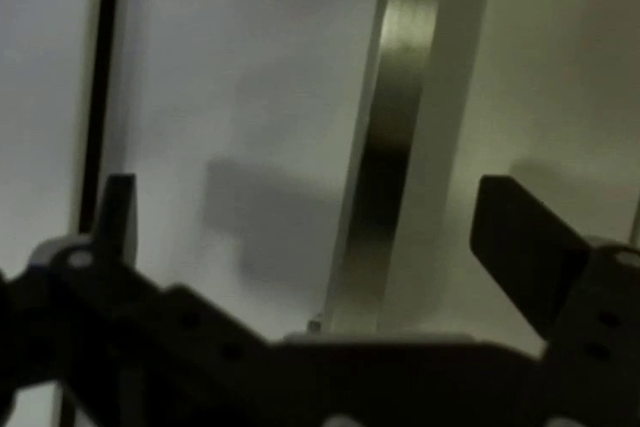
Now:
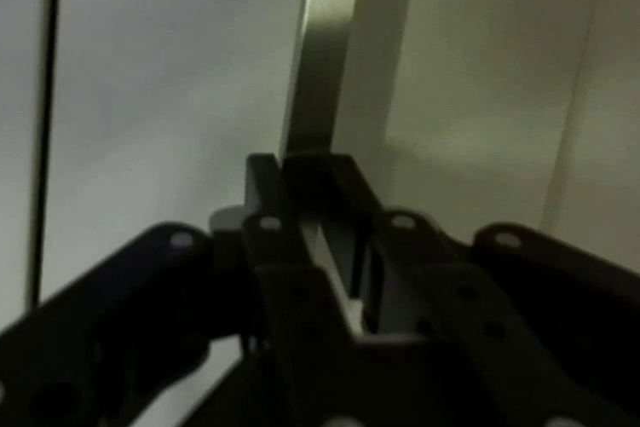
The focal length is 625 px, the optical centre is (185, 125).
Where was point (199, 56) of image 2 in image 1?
[256, 108]
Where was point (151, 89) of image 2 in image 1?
[202, 144]
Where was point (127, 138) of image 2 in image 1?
[174, 196]
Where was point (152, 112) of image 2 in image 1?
[203, 168]
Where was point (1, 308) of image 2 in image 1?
hidden
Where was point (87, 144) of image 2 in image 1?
hidden
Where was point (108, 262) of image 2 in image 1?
on the gripper
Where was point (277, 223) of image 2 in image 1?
on the gripper
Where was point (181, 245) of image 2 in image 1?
on the gripper
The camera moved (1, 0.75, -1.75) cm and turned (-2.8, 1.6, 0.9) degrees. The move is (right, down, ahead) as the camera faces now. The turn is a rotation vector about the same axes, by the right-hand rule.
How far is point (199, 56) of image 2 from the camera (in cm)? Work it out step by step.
In image 1: (256, 108)
Lens distortion: small
Without the rotation = (256, 108) rotated by (2.8, -1.6, -0.9) degrees = (238, 76)
Shift in x = 238 − 199 = 39 px
Pixels from centre = 238 − 185 = 53 px
Depth = (focal length × move right − pixels from centre × move ahead) ÷ shift = (625 × 1 − 53 × (-1.75)) ÷ 39 = (625 − (-92.75)) ÷ 39 = 717.75 ÷ 39 = 18.4 cm
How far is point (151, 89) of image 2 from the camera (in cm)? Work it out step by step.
In image 1: (202, 144)
Lens distortion: small
Without the rotation = (202, 144) rotated by (2.8, -1.6, -0.9) degrees = (185, 113)
Shift in x = 185 − 151 = 34 px
Pixels from centre = 185 − 185 = 0 px
Depth = (focal length × move right − pixels from centre × move ahead) ÷ shift = (625 × 1 − 0 × (-1.75)) ÷ 34 = (625 − 0) ÷ 34 = 625 ÷ 34 = 18.4 cm
